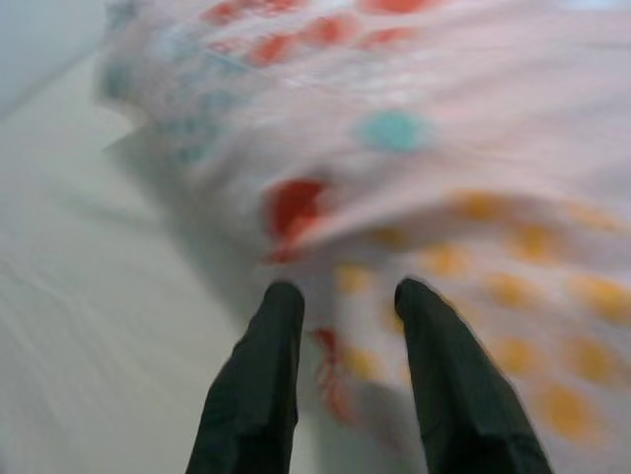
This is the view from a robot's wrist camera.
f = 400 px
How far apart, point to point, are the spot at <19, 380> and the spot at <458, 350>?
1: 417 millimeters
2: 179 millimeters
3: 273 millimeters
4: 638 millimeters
1
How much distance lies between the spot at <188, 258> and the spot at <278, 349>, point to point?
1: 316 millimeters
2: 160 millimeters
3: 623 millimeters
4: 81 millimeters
1
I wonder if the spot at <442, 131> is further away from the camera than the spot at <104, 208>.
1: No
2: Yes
1
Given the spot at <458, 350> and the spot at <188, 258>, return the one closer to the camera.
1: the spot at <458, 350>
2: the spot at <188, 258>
1
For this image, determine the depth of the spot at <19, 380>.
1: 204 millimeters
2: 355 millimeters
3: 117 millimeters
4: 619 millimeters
2
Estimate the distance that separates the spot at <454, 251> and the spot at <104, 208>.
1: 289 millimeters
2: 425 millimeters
2
